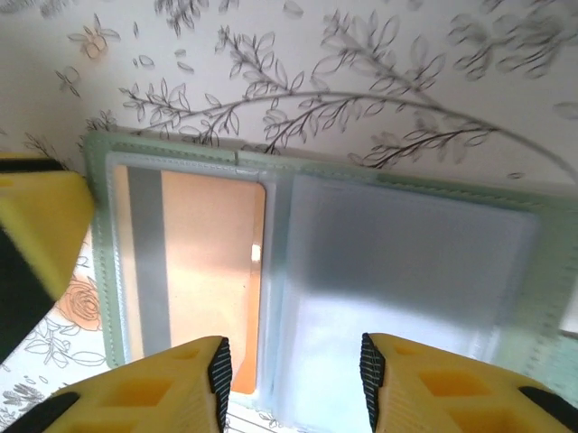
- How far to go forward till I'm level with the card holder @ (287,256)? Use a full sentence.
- Measured along the approach axis, the fingertips are short of the card holder @ (287,256) by 35 millimetres.
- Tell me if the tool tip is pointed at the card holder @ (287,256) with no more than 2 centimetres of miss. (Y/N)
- Y
